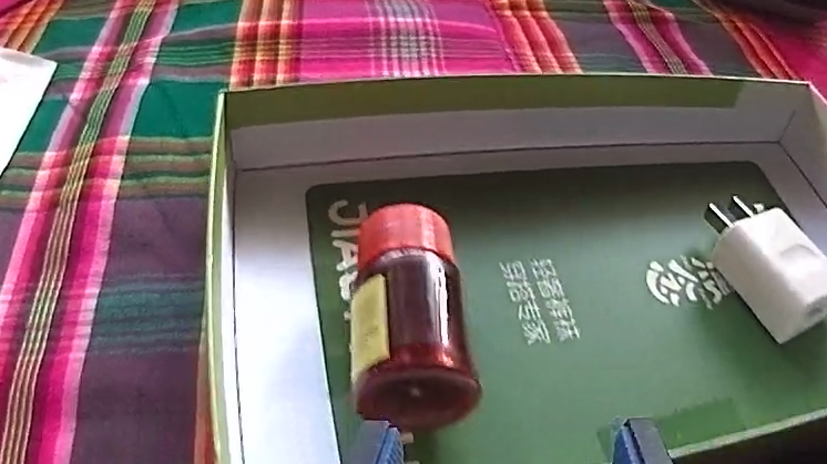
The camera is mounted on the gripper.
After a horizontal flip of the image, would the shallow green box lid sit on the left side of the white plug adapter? no
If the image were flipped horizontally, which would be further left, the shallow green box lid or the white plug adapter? the white plug adapter
